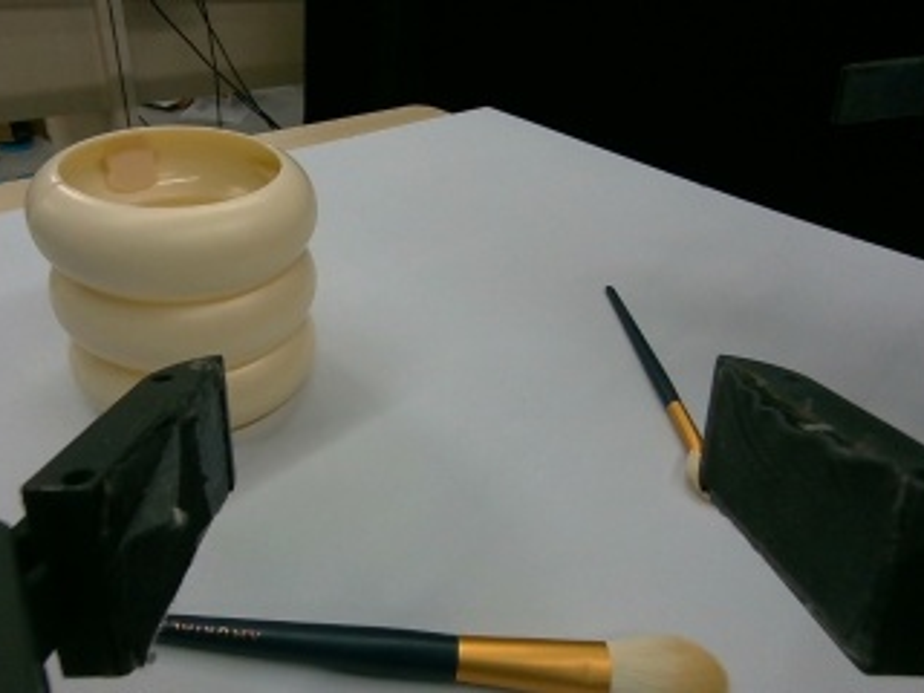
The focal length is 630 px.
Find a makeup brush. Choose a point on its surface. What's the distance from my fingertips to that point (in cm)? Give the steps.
Where the fingertips would meet: pixel (472, 389), depth ≈ 11.4 cm
Makeup brush: pixel (654, 662), depth ≈ 18.6 cm
Forward = object depth - fingertip depth = 18.6 - 11.4 = 7.2 cm
Right of the fingertips ≈ 6.1 cm
Down from the fingertips ≈ 8.7 cm
Straight-line distance = sqrt(forward^2 + right^2 + down^2) = sqrt(7.2^2 + 6.1^2 + 8.7^2) = 12.8 cm
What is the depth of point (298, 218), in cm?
23.0
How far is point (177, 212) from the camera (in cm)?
20.2
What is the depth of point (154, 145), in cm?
26.5
